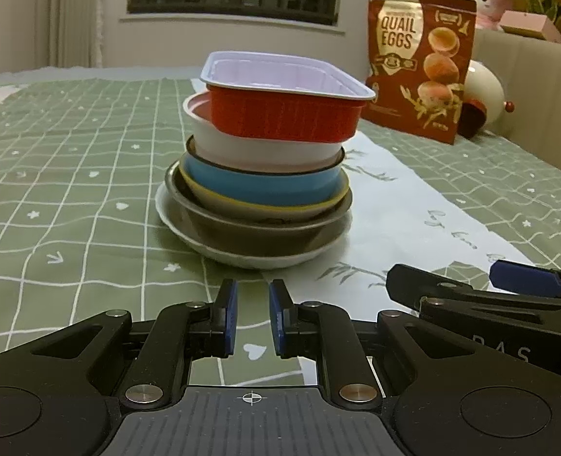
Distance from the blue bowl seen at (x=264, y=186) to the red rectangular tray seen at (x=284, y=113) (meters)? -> Approximately 0.063 m.
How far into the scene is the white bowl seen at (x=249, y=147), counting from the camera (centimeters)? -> The depth is 24.3 cm.
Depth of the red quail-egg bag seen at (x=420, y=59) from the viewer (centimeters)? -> Estimated at 73.0 cm.
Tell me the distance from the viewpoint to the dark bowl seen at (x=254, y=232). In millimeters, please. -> Its depth is about 263 mm.
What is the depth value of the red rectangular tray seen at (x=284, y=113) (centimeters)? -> 21.2 cm, roughly.
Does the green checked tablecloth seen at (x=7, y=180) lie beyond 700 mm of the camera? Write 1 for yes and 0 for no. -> 0
